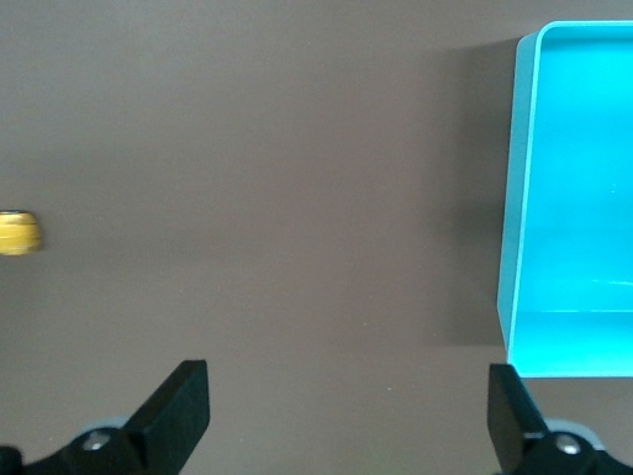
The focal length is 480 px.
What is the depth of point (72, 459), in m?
0.100
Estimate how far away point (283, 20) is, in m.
0.451
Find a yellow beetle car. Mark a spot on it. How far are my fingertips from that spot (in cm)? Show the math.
Where the fingertips would meet: at (352, 374), depth ~ 16.4 cm
Yellow beetle car: at (12, 230), depth ~ 50.4 cm
Forward = object depth - fingertip depth = 50.4 - 16.4 = 34.0 cm
Right of the fingertips ~ -38.5 cm
Down from the fingertips ~ -2.8 cm
Total distance = sqrt(forward**2 + right**2 + down**2) = sqrt(34.0**2 + (-38.5)**2 + (-2.8)**2) = 51.4 cm
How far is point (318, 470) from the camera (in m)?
0.617
